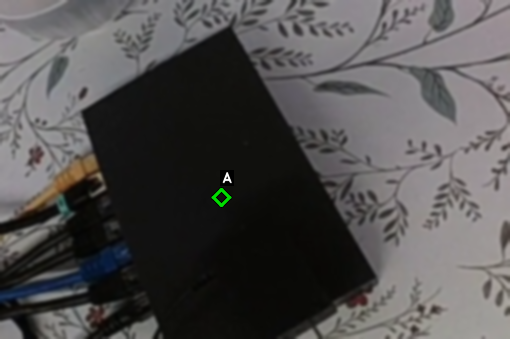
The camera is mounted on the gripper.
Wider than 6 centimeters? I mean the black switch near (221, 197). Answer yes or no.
yes
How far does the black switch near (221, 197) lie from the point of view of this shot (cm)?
roughly 25.6 centimeters
